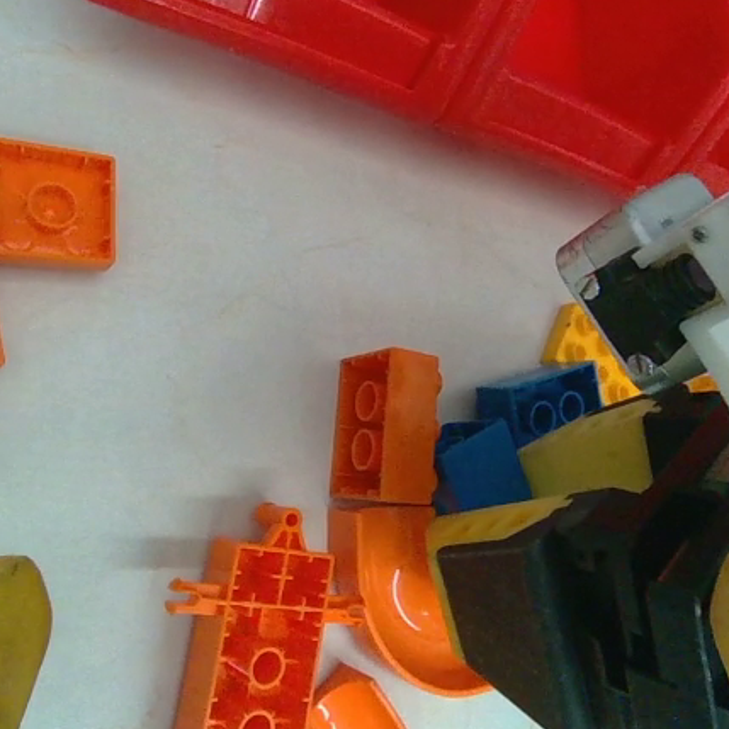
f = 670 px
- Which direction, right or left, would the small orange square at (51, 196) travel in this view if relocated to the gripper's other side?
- Right
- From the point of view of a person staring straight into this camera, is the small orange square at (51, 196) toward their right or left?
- Right
